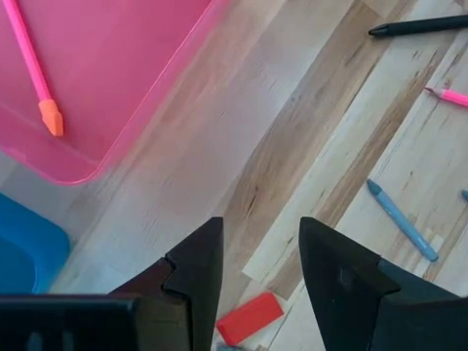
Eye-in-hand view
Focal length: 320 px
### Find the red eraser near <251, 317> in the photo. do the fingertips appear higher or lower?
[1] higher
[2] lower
[1]

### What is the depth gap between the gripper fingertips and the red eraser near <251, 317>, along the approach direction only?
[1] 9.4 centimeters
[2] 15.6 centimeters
[1]

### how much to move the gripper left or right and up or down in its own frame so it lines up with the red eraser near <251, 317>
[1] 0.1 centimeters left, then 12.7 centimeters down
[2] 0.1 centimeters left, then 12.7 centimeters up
[1]

